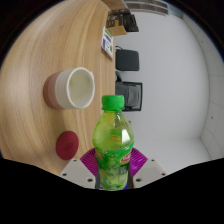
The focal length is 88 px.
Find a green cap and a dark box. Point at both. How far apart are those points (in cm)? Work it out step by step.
Green cap: pixel (113, 101), depth: about 9.5 cm
Dark box: pixel (131, 95), depth: about 106.1 cm
Offset across the image: about 30.1 cm
Depth offset = 106.1 - 9.5 = 96.6 cm
Total distance = sqrt(offset across the image^2 + depth offset^2) = sqrt(30.1^2 + 96.6^2) = 101.2 cm
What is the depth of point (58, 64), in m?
0.150
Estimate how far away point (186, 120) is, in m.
1.247
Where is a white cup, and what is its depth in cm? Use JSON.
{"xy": [72, 87], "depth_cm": 18.6}
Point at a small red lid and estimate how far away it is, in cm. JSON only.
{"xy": [68, 142], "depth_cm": 20.7}
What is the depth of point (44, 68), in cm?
11.8
